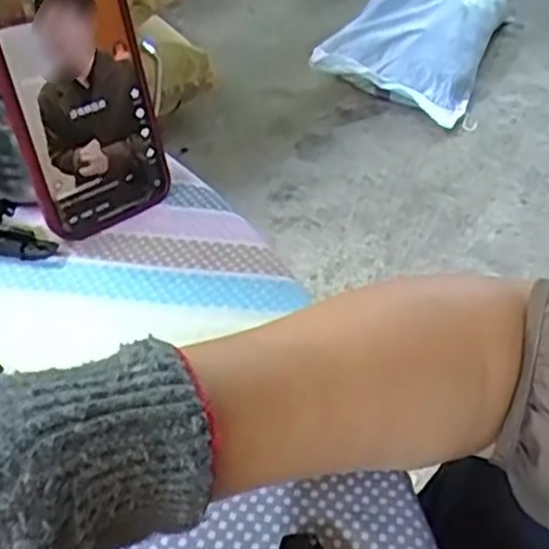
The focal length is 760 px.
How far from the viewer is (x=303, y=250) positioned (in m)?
1.667

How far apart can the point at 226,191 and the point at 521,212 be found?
2.421ft

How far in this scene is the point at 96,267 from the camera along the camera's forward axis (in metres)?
0.406

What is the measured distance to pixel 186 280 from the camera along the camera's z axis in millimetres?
397

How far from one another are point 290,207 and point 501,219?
0.510 meters

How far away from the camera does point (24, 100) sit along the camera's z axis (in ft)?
1.257

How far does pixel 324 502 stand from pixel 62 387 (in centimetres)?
13.4

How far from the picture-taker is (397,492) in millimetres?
305

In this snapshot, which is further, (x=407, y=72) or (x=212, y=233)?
(x=407, y=72)

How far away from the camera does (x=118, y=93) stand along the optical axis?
1.368 ft

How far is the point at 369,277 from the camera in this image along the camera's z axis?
5.313ft

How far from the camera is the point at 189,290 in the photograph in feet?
1.289

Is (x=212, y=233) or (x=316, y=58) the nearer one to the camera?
(x=212, y=233)

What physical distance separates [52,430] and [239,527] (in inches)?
4.77

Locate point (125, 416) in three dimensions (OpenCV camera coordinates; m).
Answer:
(-0.040, 0.038, 0.209)

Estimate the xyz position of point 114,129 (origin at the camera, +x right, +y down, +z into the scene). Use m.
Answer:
(-0.089, -0.080, 0.422)

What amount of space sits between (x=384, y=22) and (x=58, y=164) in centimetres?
188.8

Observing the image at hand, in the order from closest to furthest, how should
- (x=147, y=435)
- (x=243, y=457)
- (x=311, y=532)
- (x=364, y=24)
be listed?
(x=147, y=435) → (x=243, y=457) → (x=311, y=532) → (x=364, y=24)

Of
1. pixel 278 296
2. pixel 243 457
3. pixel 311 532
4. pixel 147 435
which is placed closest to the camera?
pixel 147 435

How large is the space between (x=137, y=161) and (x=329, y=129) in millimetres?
1656

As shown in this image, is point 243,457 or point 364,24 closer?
point 243,457

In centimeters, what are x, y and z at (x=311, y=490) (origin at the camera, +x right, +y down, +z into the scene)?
(1.5, 8.5, 30.3)

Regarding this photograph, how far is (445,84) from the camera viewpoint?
2.122 meters
